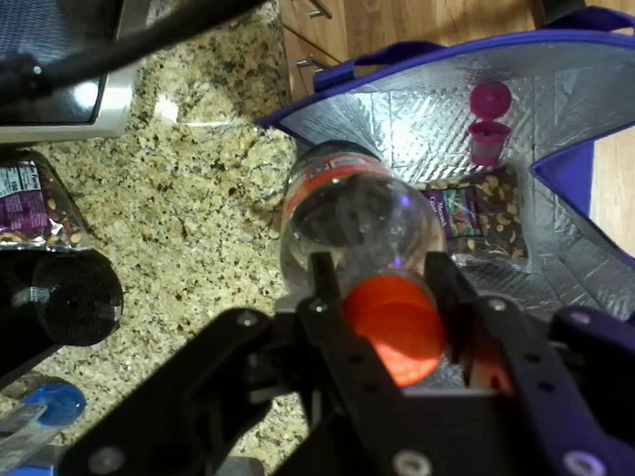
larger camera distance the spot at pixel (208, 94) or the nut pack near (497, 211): The nut pack near (497, 211).
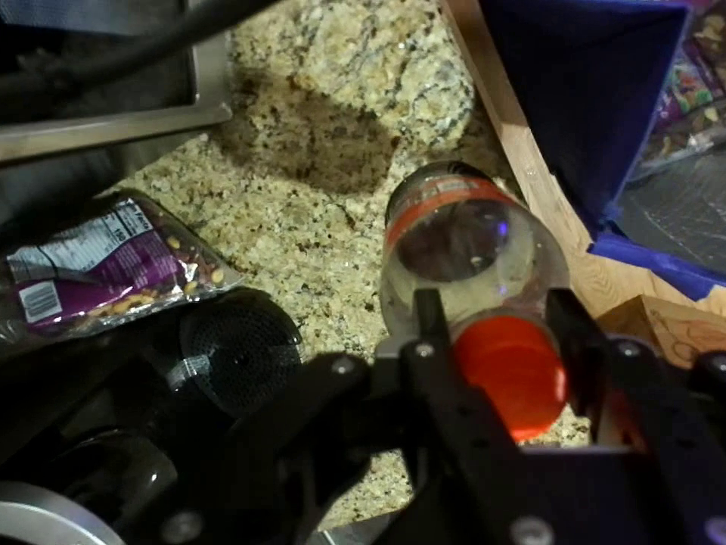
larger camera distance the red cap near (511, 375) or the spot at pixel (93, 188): The spot at pixel (93, 188).
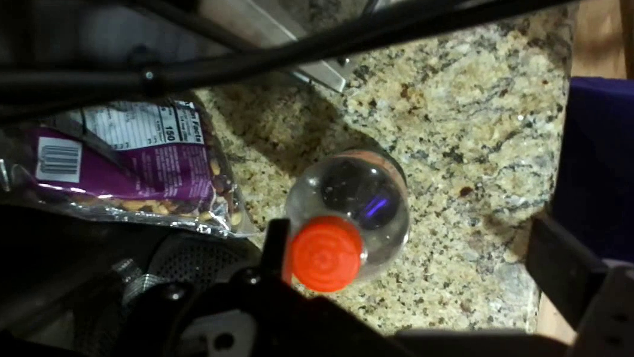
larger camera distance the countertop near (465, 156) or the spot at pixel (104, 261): The countertop near (465, 156).
